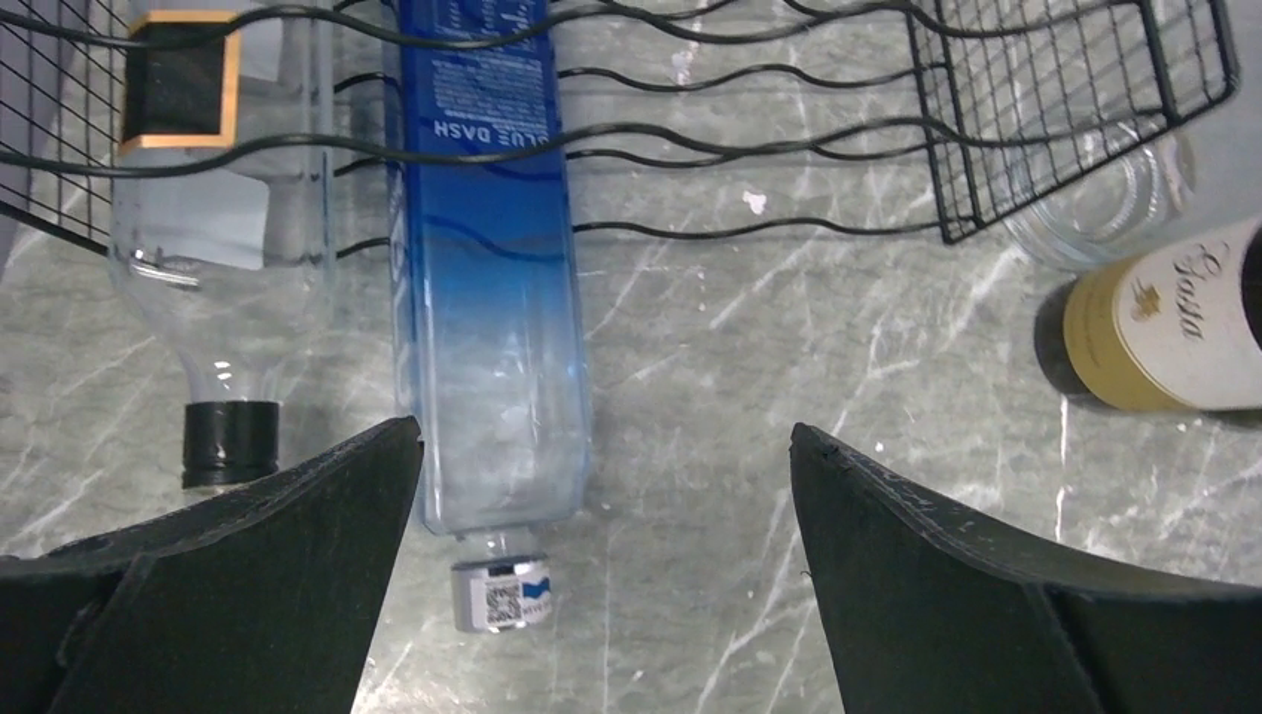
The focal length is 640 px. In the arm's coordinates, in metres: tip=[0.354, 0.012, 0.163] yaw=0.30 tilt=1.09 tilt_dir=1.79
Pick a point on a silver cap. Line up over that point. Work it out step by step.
Silver cap: at (502, 595)
Going straight down, the gripper lands at: (580, 452)
Offset right in the image ≈ -0.024 m
Offset up in the image ≈ -0.048 m
Image right, in the arm's axes = (cos(yaw), sin(yaw)) = (cos(0.30), sin(0.30)) = (0.955, 0.296)
Image up, in the arm's axes = (-sin(yaw), cos(yaw)) = (-0.296, 0.955)
Move = offset right * image right + offset up * image up = -0.024 * (0.955, 0.296) + (-0.048) * (-0.296, 0.955) = (-0.009, -0.053) m
Target = tip + move = (0.354, 0.012) + (-0.009, -0.053) = (0.345, -0.041) m
Distance to move = sqrt((-0.009)^2 + (-0.053)^2) = 0.054 m
Lined up to begin with (within 0.02 m)? 0.054 >= 0.02, so no
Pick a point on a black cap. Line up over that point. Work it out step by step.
Black cap: at (229, 442)
Going straight down, the gripper lands at: (580, 452)
Offset right in the image ≈ -0.117 m
Offset up in the image ≈ 0.001 m
Image right, in the arm's axes = (cos(yaw), sin(yaw)) = (cos(0.30), sin(0.30)) = (0.955, 0.296)
Image up, in the arm's axes = (-sin(yaw), cos(yaw)) = (-0.296, 0.955)
Move = offset right * image right + offset up * image up = -0.117 * (0.955, 0.296) + 0.001 * (-0.296, 0.955) = (-0.112, -0.034) m
Target = tip + move = (0.354, 0.012) + (-0.112, -0.034) = (0.242, -0.022) m
Distance to move = sqrt((-0.112)^2 + (-0.034)^2) = 0.117 m
Lined up to begin with (within 0.02 m)? 0.117 >= 0.02, so no
